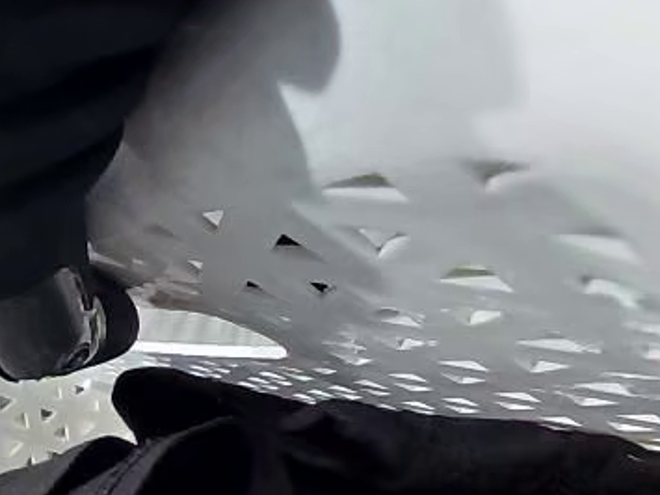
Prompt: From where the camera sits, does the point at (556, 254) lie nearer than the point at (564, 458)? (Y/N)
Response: Y

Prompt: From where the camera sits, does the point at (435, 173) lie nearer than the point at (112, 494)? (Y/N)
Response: Y

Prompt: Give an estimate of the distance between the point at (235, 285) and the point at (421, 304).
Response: 3.3 cm

